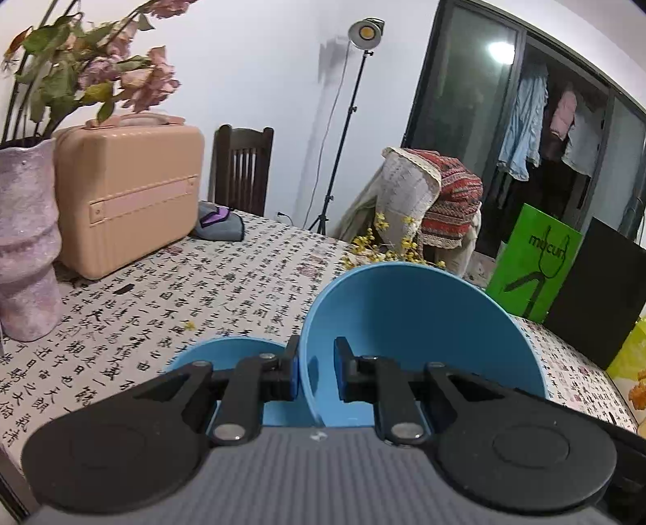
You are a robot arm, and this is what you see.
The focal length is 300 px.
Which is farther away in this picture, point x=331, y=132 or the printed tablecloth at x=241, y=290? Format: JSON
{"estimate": "point x=331, y=132"}
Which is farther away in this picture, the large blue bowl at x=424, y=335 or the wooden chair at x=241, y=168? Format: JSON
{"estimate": "wooden chair"}
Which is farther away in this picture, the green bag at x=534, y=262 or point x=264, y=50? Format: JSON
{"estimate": "point x=264, y=50"}
